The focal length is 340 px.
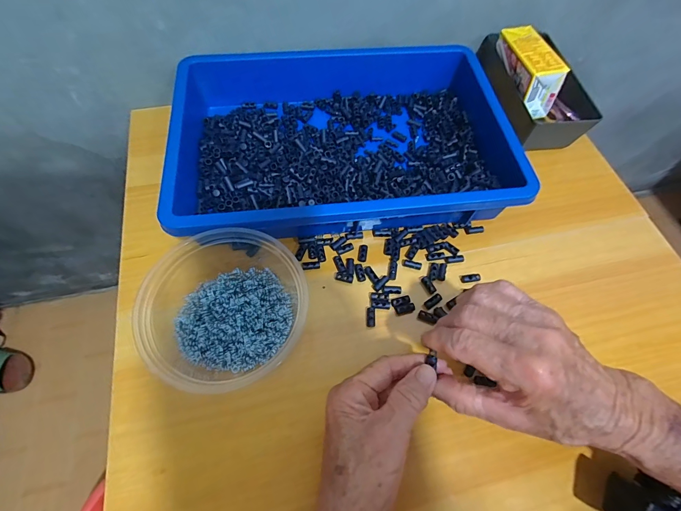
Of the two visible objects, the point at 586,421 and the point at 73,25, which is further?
the point at 73,25

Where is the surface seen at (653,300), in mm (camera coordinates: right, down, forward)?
(329, 47, 355)

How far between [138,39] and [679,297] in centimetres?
65.0

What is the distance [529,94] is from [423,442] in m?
0.406

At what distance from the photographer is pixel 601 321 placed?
34.7cm

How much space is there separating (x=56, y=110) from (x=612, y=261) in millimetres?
694

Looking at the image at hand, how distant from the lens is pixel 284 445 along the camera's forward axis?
281 millimetres

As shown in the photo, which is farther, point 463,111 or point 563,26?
point 563,26

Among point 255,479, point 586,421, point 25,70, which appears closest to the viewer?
point 586,421

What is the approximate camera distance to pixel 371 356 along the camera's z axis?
0.316 metres

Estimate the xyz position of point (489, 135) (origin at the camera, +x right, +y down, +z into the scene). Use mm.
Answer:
(173, -140, 392)

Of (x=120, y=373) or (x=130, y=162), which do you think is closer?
(x=120, y=373)

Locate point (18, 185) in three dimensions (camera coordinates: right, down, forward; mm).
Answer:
(-503, -109, 527)

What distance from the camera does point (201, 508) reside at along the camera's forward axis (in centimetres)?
25.9

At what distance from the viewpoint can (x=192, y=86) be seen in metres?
0.397

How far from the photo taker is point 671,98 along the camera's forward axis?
2.295 ft

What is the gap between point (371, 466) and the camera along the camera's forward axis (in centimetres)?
20.2

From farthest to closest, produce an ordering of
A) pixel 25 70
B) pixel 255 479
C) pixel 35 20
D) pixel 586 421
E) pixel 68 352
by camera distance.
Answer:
pixel 68 352 > pixel 25 70 > pixel 35 20 > pixel 255 479 > pixel 586 421

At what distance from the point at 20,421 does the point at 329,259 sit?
81.3 cm

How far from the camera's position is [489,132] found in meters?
0.391

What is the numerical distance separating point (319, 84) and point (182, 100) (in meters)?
0.206

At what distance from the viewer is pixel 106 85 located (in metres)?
0.417

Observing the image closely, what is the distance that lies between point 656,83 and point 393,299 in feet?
2.418
